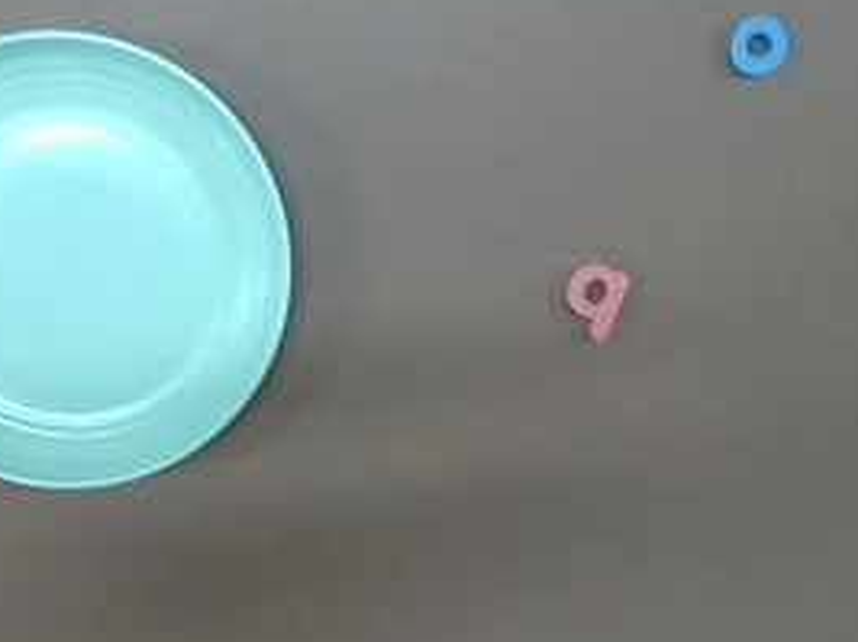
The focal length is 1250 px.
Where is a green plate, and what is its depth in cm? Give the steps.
Pixel: (59, 259)
Edge pixels: (61, 33), (61, 488)
Span in the image = 488 − 33 = 455 px
Physical span ≈ 19.7 cm
Depth = focal length × physical span / span in the image = 1250 × 19.7 / 455 = 54.1 cm
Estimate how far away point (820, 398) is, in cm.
57.0
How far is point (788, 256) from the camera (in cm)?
55.8
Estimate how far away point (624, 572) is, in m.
0.59
